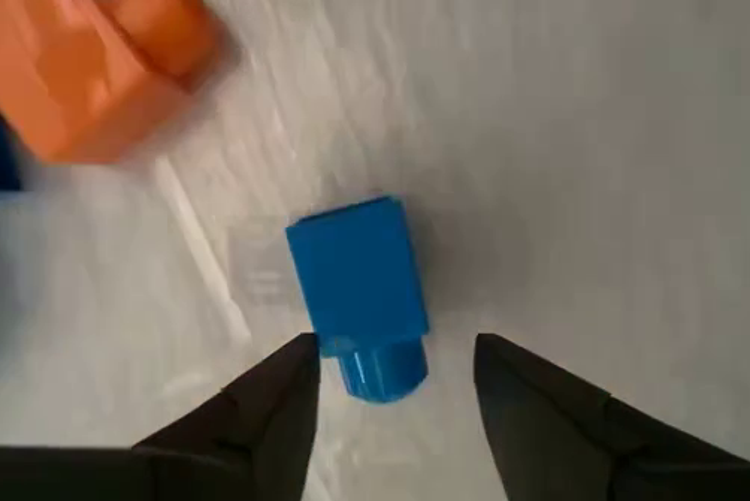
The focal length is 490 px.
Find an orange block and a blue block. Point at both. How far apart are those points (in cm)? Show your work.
Orange block: at (87, 68), depth ≈ 12.3 cm
Blue block: at (350, 244), depth ≈ 13.2 cm
Offset across the image ≈ 8.1 cm
Depth offset = 13.2 - 12.3 = 0.9 cm
Straight-line distance = sqrt(offset across the image^2 + depth offset^2) = sqrt(8.1^2 + 0.9^2) = 8.1 cm
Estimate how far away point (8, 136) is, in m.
0.152
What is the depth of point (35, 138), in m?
0.127
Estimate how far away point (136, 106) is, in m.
0.132
